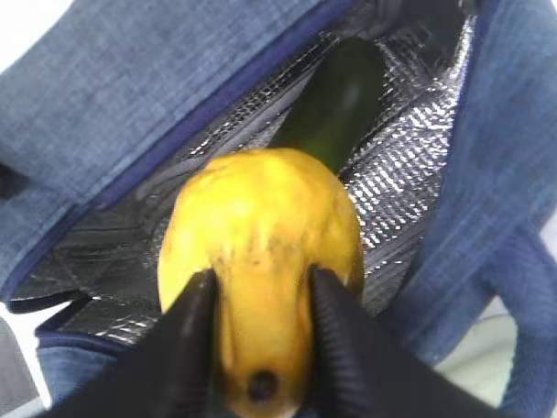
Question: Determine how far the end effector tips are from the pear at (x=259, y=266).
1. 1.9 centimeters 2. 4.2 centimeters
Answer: 1

